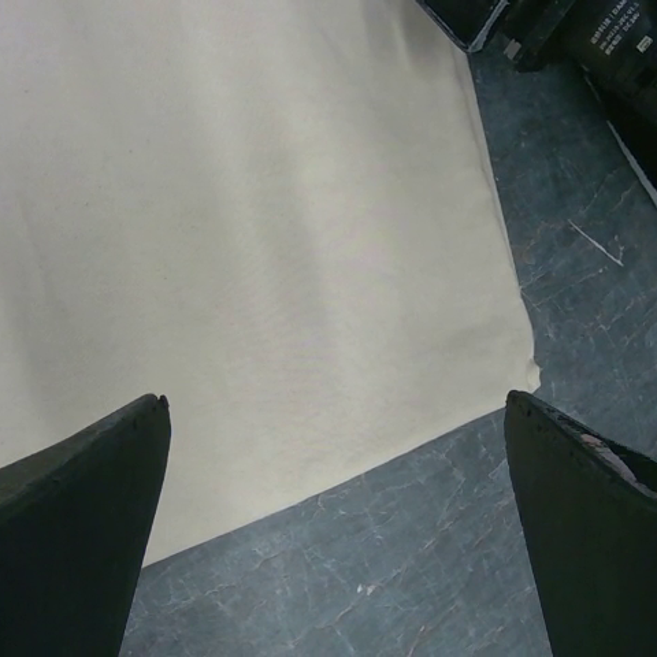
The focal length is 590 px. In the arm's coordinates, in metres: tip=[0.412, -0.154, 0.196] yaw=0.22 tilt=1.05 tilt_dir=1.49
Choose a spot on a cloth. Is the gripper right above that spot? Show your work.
Cloth: at (108, 199)
Going straight down, the gripper lands at: (180, 398)
Offset right in the image ≈ -0.039 m
Offset up in the image ≈ 0.100 m
Image right, in the arm's axes = (cos(yaw), sin(yaw)) = (cos(0.22), sin(0.22)) = (0.976, 0.218)
Image up, in the arm's axes = (-sin(yaw), cos(yaw)) = (-0.218, 0.976)
Move = offset right * image right + offset up * image up = -0.039 * (0.976, 0.218) + 0.100 * (-0.218, 0.976) = (-0.060, 0.089) m
Goal = tip + move = (0.412, -0.154) + (-0.060, 0.089) = (0.352, -0.065) m
Distance to move = sqrt((-0.060)^2 + 0.089^2) = 0.107 m
Lined up (within 0.02 m)? 0.107 >= 0.02, so no
